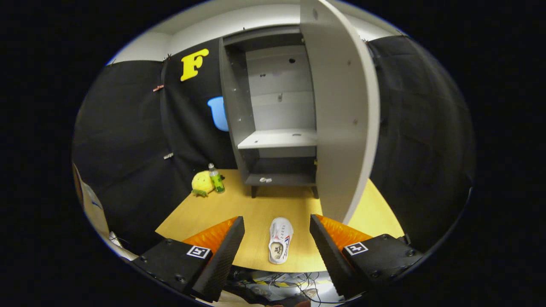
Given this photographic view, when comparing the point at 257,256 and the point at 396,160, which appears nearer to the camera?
the point at 257,256

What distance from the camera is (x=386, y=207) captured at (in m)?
0.475

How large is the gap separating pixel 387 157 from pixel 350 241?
3.740 ft

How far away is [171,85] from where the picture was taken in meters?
0.764

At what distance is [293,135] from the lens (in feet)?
2.131

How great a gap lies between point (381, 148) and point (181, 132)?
66.35 inches

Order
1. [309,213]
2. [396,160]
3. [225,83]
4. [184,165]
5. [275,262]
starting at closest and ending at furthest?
[275,262] → [225,83] → [309,213] → [396,160] → [184,165]

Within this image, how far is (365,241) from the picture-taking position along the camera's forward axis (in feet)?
0.220

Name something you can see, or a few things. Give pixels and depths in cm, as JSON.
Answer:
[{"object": "dark bottom shelf", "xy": [281, 179], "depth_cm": 65.0}, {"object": "white shoe", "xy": [280, 239], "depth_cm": 38.3}, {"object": "wooden table", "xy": [222, 209], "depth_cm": 65.7}, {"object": "grey shoe cabinet", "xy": [273, 115], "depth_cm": 75.8}, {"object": "small green bottle", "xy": [216, 178], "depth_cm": 75.0}]

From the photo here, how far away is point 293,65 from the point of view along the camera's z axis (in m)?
0.596

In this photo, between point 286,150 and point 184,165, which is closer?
point 286,150

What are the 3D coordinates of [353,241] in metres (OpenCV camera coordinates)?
(0.061, 0.075, 0.079)

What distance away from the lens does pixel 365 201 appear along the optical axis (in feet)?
1.840

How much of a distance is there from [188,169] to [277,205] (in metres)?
0.938

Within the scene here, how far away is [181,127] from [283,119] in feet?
2.820

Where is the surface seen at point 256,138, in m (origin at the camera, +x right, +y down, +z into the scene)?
(-0.097, -0.111, 0.658)

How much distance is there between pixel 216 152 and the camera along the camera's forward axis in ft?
3.498

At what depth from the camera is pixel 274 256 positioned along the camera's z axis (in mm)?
351
